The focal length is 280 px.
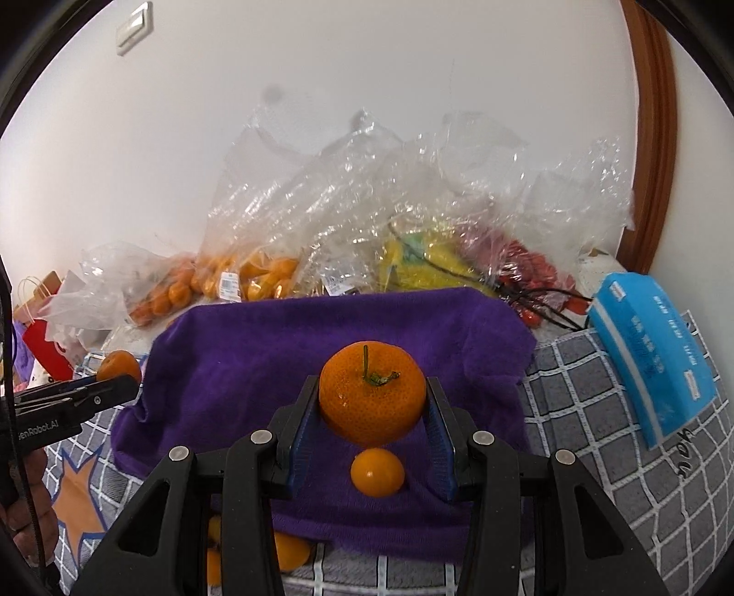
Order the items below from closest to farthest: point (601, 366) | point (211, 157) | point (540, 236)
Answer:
point (601, 366)
point (540, 236)
point (211, 157)

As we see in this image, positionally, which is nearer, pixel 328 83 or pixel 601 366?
pixel 601 366

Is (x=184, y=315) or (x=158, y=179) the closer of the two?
(x=184, y=315)

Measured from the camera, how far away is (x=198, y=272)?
0.367 m

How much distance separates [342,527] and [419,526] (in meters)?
0.051

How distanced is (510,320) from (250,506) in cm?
23.2

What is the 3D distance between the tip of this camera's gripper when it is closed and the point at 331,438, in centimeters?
9.7

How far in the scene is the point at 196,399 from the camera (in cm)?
23.8

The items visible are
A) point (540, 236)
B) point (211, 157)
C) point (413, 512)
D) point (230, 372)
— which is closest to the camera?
point (413, 512)

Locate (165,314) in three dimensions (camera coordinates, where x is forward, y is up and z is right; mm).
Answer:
(363, -4, -329)

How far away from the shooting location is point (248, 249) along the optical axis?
338mm

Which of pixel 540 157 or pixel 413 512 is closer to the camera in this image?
pixel 413 512

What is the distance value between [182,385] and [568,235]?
0.480m

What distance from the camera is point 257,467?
0.061 meters

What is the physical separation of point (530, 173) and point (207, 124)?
455 mm

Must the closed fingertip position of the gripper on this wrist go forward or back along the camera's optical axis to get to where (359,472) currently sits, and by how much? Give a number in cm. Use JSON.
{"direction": "forward", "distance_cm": 2.5}

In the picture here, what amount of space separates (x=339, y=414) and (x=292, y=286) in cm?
24.0

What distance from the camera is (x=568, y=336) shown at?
0.220m

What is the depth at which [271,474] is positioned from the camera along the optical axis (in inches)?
2.49

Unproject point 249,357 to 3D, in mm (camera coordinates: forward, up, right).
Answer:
(271, -47, -127)

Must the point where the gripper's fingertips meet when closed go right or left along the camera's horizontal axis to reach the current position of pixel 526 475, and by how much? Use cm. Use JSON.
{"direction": "right", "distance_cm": 4.2}

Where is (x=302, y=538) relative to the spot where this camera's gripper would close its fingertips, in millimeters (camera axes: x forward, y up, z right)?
(1, -104, -45)

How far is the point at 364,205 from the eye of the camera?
289 mm

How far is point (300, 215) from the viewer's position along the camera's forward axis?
0.318 meters

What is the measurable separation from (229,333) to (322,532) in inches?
9.27

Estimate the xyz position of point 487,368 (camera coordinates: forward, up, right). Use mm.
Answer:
(193, -42, 85)

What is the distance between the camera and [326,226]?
312 mm
